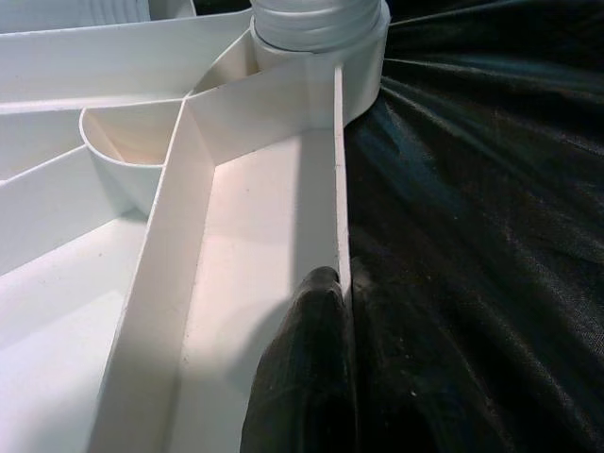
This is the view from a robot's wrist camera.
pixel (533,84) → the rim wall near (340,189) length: 5 inches.
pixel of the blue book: Blue book not visible.
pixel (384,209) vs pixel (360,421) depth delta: 3 inches.
